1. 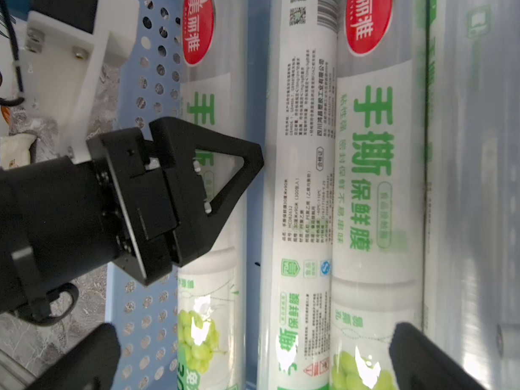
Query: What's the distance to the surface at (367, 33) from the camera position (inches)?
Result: 6.0
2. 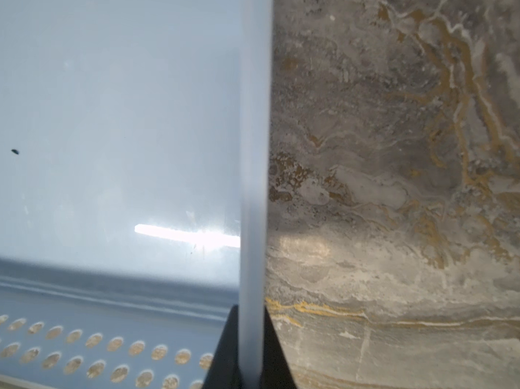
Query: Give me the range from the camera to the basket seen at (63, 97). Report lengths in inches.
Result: 5.2
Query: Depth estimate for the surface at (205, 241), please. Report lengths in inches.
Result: 5.9
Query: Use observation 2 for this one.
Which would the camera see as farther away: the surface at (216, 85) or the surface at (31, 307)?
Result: surface at (31, 307)
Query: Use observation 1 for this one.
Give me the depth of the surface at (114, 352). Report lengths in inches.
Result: 3.8
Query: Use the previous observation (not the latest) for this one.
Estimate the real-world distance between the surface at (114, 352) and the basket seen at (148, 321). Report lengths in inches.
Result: 6.0
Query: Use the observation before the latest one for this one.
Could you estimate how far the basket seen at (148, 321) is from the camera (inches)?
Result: 9.3
